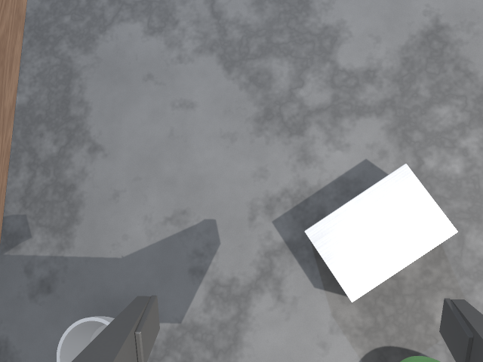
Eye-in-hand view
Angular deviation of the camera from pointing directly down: 16 degrees
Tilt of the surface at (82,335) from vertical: 13 degrees
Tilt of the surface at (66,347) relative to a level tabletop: 87 degrees
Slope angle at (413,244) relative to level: 0 degrees
